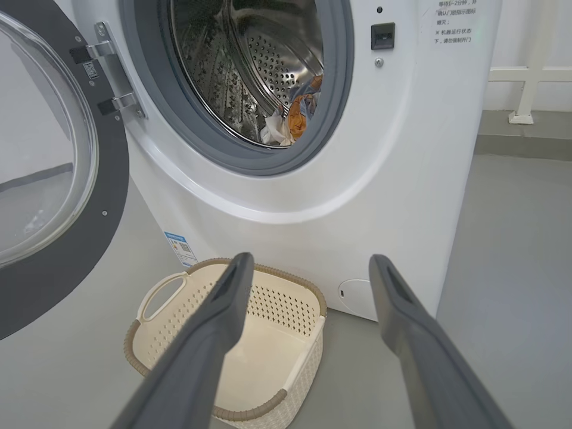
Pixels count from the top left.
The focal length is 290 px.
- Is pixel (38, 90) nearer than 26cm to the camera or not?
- no
